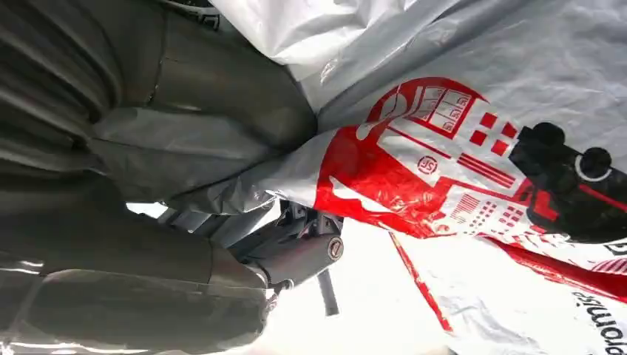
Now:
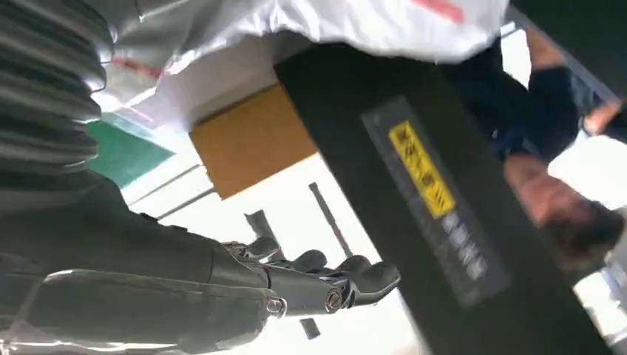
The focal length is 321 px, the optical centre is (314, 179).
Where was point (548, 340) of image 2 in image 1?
out of view
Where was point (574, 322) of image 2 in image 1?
out of view
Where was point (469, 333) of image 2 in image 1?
out of view
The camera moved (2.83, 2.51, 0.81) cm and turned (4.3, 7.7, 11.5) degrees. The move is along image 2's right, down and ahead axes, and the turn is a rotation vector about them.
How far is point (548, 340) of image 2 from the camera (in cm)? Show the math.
Same point in image 1: out of view, so can't triangulate
Depth ≈ 27.3 cm
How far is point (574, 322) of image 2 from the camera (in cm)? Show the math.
Same point in image 1: out of view, so can't triangulate
Depth ≈ 27.1 cm
